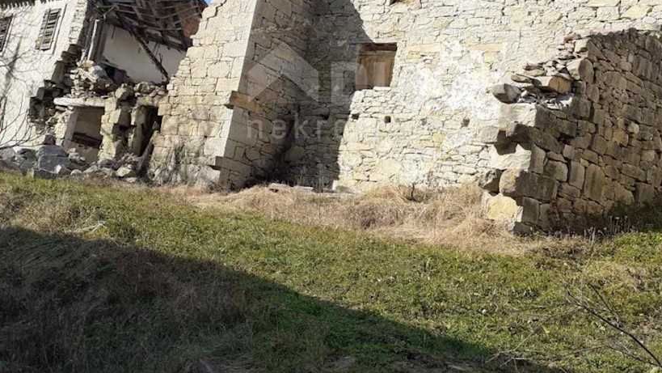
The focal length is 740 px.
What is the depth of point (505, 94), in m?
8.80
